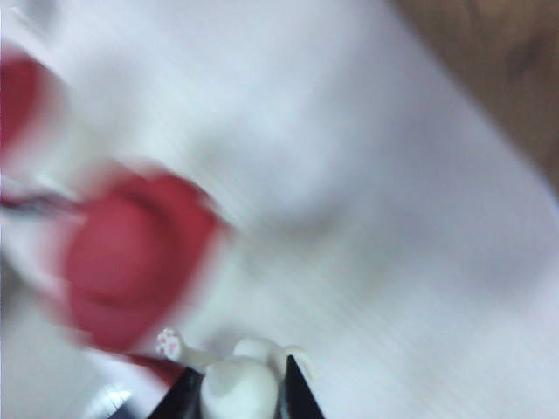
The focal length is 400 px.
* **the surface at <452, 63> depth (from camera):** 0.197 m
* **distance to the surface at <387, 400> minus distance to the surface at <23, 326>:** -0.048 m
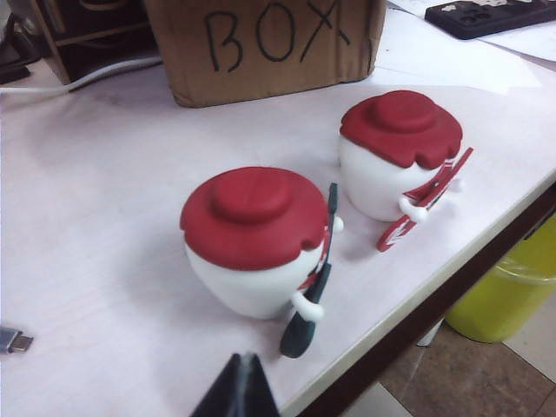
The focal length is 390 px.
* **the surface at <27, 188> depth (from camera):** 0.285 m
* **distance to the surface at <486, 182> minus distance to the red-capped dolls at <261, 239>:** 0.120 m
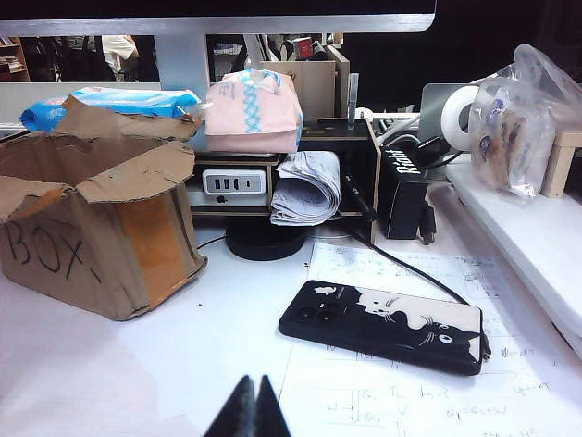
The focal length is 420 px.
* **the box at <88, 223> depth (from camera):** 0.348 m
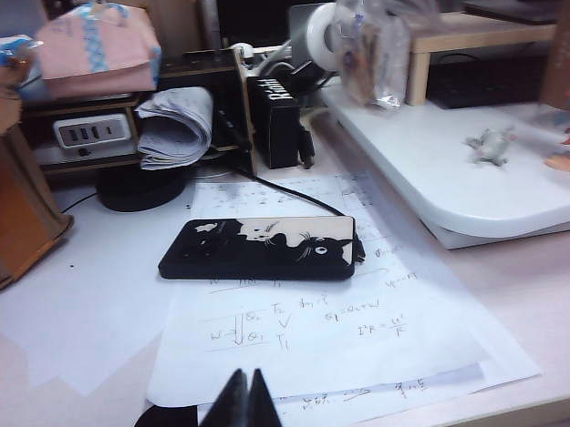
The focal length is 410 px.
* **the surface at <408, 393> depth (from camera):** 0.250 m
